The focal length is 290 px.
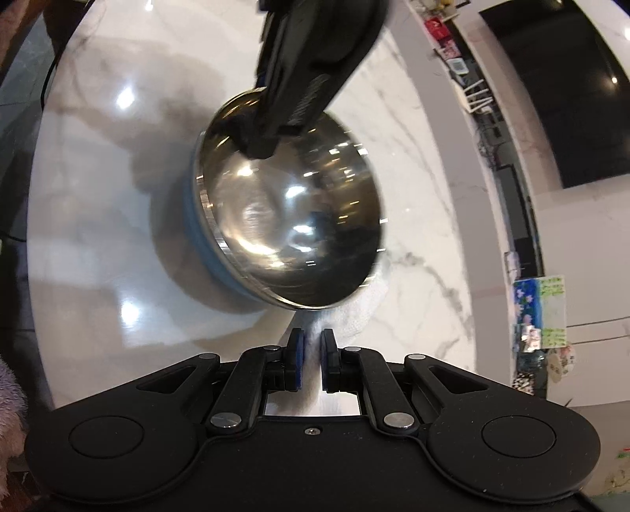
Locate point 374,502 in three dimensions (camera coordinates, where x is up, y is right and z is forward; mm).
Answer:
(-37, 9, 35)

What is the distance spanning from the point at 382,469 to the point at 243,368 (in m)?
0.05

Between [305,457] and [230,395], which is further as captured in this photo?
[230,395]

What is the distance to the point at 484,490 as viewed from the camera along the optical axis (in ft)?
0.10

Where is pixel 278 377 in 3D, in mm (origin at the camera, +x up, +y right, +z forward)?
(-38, -13, 95)

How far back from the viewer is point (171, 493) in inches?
1.30

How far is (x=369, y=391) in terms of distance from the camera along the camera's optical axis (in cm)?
7.1

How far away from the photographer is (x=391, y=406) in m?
0.06

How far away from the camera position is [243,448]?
48 mm

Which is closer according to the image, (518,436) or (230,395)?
(518,436)

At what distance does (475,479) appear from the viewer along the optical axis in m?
0.04

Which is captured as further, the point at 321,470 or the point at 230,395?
the point at 230,395

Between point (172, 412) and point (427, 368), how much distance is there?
72mm

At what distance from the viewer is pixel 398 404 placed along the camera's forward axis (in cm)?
6.3

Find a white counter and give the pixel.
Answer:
[408,144]

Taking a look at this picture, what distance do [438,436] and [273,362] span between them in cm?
6.4

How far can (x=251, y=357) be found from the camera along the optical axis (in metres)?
0.09

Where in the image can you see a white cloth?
(362, 311)

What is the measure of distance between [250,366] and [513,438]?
74mm
